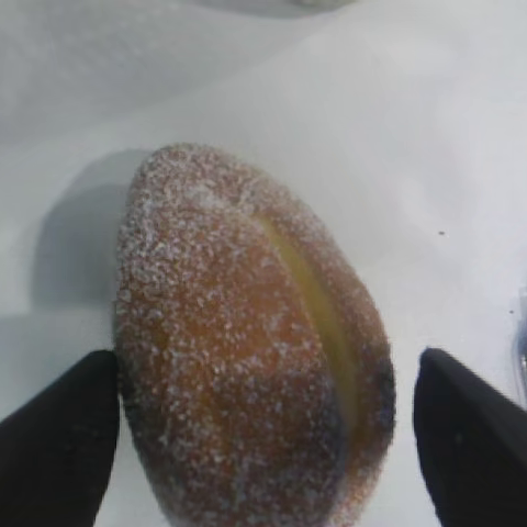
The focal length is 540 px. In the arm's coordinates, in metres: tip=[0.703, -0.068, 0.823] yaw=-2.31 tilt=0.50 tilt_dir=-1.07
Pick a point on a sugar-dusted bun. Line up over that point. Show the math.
Sugar-dusted bun: pixel (247, 351)
Spot straight below the gripper: (268, 388)
Error right in the picture ≈ -0.008 m
Error up in the picture ≈ 0.010 m
Picture right, in the arm's axes = (cos(yaw), sin(yaw)) = (cos(-2.31), sin(-2.31)) = (-0.674, -0.739)
Picture up, in the arm's axes = (-sin(yaw), cos(yaw)) = (0.739, -0.674)
Move = error right × picture right + error up × picture up = -0.008 × (-0.674, -0.739) + 0.010 × (0.739, -0.674) = (0.013, -0.001) m
Goal = tip + move = (0.703, -0.068) + (0.013, -0.001) = (0.716, -0.069) m
Length of the move = √(0.013² + (-0.001)²) = 0.013 m
Lined up before the move (within 0.02 m)? 0.013 < 0.02, so yes
